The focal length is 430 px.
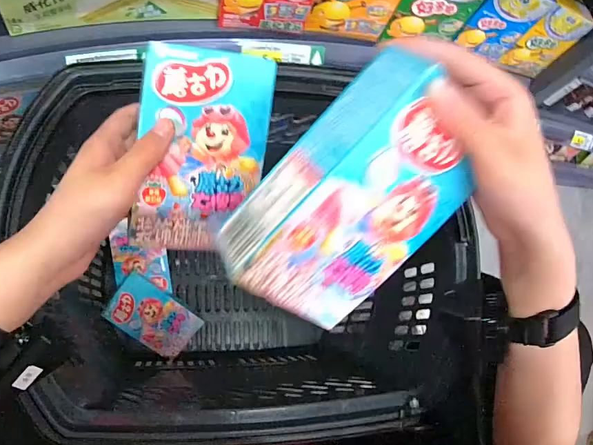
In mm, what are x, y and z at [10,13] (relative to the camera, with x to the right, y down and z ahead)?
(-278, -232, 331)

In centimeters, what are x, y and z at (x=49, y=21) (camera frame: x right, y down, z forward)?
(-24.6, -22.4, 36.0)

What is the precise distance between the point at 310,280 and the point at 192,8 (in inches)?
13.10

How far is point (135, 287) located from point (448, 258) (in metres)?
0.430

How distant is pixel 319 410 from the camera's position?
14.91 inches

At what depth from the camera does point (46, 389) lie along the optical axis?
32.1cm

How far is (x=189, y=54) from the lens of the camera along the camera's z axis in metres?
0.249

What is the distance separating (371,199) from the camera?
0.199 m

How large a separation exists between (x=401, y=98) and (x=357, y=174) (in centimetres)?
3.9

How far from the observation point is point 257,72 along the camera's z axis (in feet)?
0.889

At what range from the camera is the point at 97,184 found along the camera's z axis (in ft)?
0.730

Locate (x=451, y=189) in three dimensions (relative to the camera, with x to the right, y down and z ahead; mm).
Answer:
(84, -19, 218)

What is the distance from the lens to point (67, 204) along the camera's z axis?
214 millimetres

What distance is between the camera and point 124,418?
1.051ft

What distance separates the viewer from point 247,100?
27.2 centimetres
